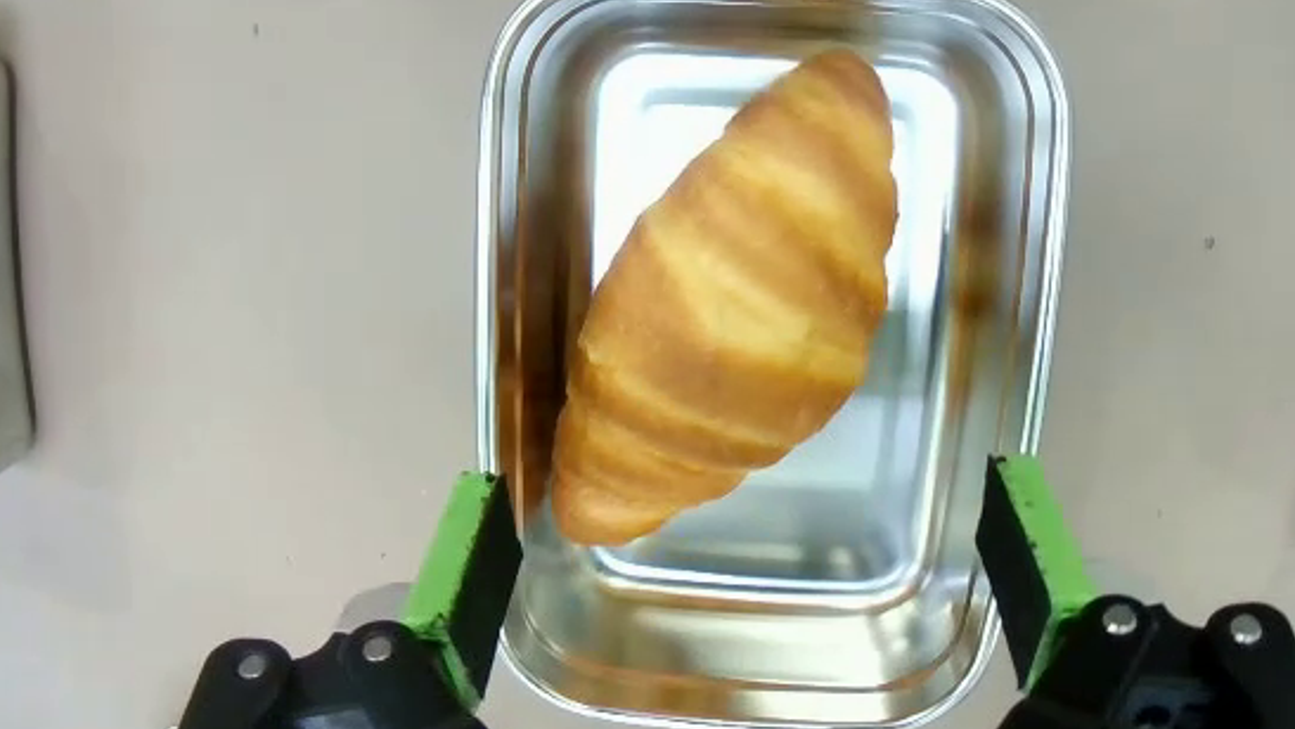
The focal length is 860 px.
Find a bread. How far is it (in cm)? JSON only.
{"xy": [737, 306], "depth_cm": 19.0}
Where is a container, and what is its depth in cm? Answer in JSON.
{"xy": [810, 602], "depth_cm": 24.3}
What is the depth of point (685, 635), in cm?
23.2
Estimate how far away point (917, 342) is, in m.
0.234
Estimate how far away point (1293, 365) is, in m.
0.229
